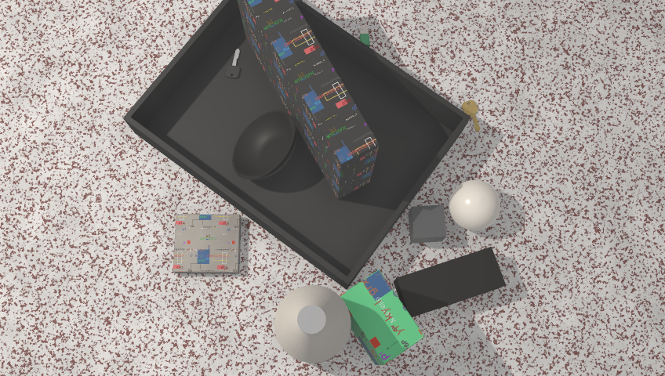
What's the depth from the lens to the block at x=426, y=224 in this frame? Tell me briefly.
About 107.9 centimeters from the camera.
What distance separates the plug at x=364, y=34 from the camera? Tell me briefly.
Roughly 118.2 centimeters from the viewpoint.
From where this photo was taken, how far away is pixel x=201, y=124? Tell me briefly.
Roughly 115.5 centimeters.
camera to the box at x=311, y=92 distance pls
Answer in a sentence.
The camera is 95.1 centimeters from the box at x=311, y=92.
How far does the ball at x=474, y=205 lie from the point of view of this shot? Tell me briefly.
Roughly 106.0 centimeters.
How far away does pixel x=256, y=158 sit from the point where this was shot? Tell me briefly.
Maybe 113.8 centimeters.
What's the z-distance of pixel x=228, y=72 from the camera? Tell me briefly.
Roughly 117.1 centimeters from the viewpoint.
